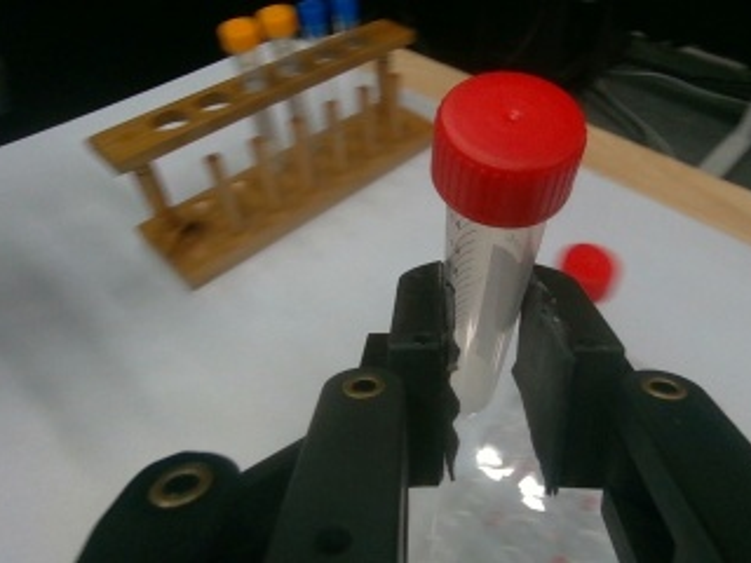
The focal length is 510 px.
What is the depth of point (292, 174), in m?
0.381
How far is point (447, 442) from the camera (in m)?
0.081
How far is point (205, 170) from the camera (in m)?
0.413
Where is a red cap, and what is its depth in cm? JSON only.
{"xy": [508, 123], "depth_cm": 5.6}
